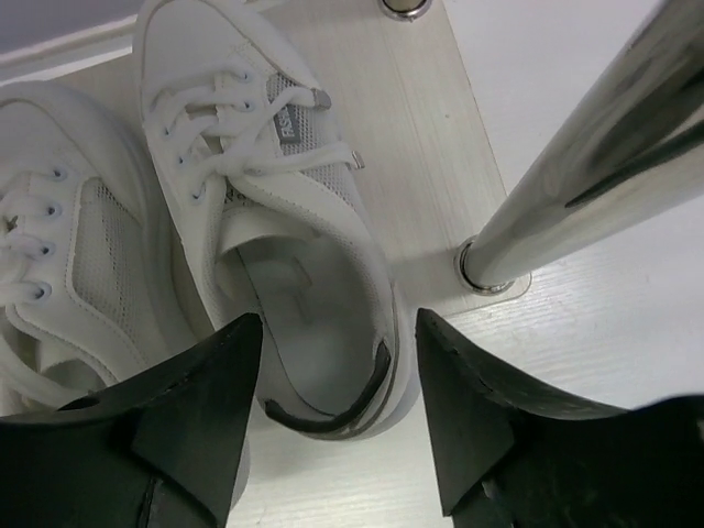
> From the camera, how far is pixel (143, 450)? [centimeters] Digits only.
6.6
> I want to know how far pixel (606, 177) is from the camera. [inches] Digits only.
3.0
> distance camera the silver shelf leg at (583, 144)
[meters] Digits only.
0.077
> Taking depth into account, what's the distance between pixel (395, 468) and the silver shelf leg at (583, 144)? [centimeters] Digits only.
23.8
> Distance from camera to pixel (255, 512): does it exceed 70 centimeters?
No.
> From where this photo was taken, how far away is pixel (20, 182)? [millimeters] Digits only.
184
